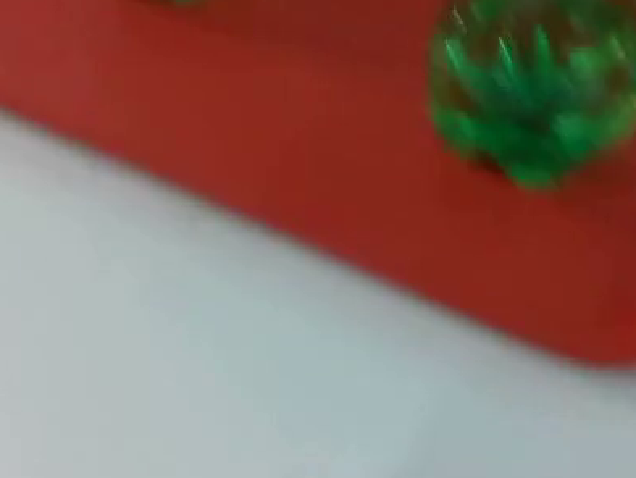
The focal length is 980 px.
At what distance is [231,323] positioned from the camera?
0.270m

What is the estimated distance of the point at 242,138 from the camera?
0.997 feet

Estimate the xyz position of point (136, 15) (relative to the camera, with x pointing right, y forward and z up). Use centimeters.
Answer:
(-6.1, 34.2, 7.5)

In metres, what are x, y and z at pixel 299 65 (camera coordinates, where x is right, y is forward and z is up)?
(-0.006, 0.323, 0.056)

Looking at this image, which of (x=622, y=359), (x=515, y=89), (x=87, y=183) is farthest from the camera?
(x=87, y=183)

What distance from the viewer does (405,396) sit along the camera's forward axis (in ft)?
0.829

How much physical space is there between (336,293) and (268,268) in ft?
0.070

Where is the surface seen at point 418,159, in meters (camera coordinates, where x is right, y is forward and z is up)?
(0.030, 0.295, 0.024)

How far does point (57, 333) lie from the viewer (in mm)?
273

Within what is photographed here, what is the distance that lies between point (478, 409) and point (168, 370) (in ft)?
0.271

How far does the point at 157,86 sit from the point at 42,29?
0.163 feet

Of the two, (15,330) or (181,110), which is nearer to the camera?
(15,330)

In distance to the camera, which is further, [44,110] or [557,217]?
[44,110]

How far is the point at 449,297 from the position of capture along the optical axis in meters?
0.260

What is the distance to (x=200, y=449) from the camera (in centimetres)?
24.9

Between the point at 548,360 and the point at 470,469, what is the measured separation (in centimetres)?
3.7

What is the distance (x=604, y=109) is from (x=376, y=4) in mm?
101

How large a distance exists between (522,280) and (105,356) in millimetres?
114

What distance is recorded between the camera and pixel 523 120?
270 mm

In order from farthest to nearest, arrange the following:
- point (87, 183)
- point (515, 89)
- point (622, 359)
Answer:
1. point (87, 183)
2. point (515, 89)
3. point (622, 359)

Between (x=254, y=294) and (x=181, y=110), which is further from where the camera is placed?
(x=181, y=110)

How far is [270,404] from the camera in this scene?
0.836 ft

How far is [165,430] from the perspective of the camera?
0.830ft
